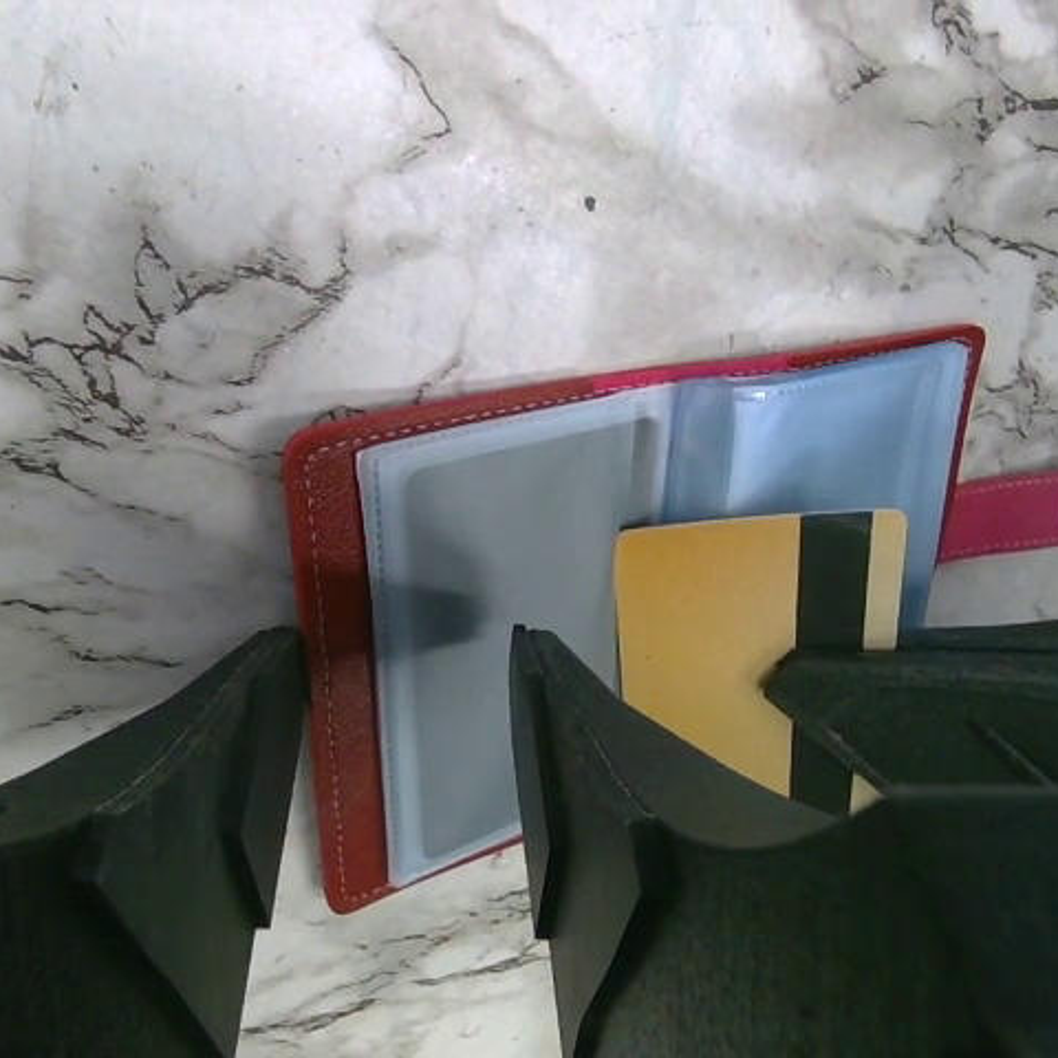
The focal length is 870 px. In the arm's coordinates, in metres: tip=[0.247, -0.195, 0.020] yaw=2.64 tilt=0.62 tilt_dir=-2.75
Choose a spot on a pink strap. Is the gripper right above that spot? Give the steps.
Pink strap: pixel (1048, 508)
Where the gripper would land: (391, 634)
Offset right in the picture ≈ 0.180 m
Offset up in the picture ≈ -0.004 m
Picture right, in the arm's axes = (cos(yaw), sin(yaw)) = (cos(2.64), sin(2.64)) = (-0.877, 0.481)
Picture up, in the arm's axes = (-sin(yaw), cos(yaw)) = (-0.481, -0.877)
Move = offset right × picture right + offset up × picture up = 0.180 × (-0.877, 0.481) + (-0.004) × (-0.481, -0.877) = (-0.156, 0.090) m
Target = tip + move = (0.247, -0.195) + (-0.156, 0.090) = (0.091, -0.105) m
Length of the move = √((-0.156)² + 0.090²) = 0.180 m
Lined up (within 0.02 m)? 0.180 ≥ 0.02, so no
